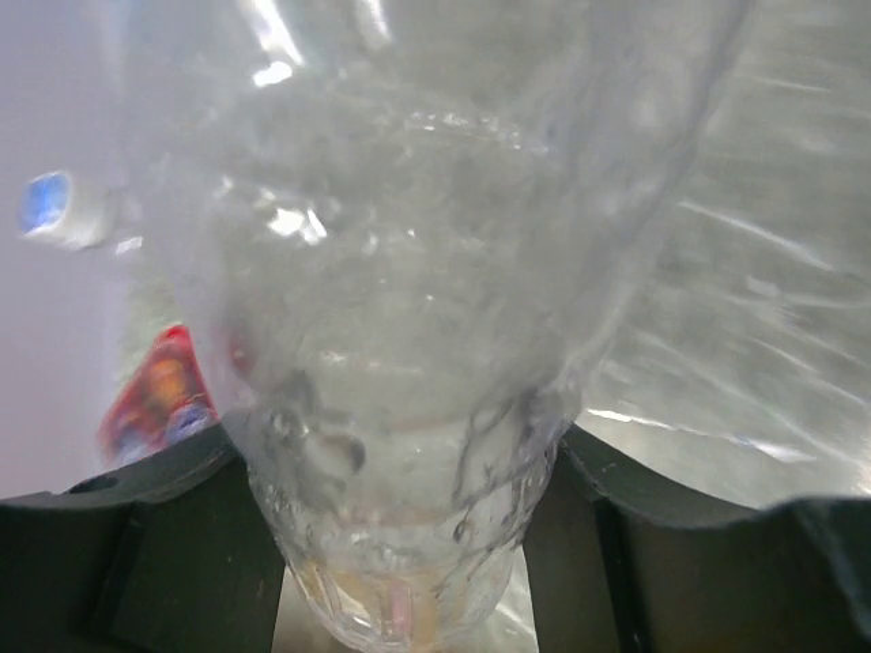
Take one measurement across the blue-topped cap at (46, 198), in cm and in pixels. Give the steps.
Real size: about 2.5 cm
Opposite edges: (40, 227), (53, 173)
Size in the image = sqrt((53 - 40)^2 + (227 - 173)^2) = 56 px
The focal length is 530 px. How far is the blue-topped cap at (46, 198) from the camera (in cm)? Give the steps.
Distance from the camera = focal length * real size / size in the image = 530 * 2.5 / 56 = 23.7 cm
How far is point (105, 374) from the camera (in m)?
0.56
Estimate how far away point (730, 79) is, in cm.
29.7
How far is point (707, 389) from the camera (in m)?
0.30
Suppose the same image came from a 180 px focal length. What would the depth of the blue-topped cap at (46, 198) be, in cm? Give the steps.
Distance from the camera = focal length * real size / size in the image = 180 * 2.5 / 56 = 8.0 cm
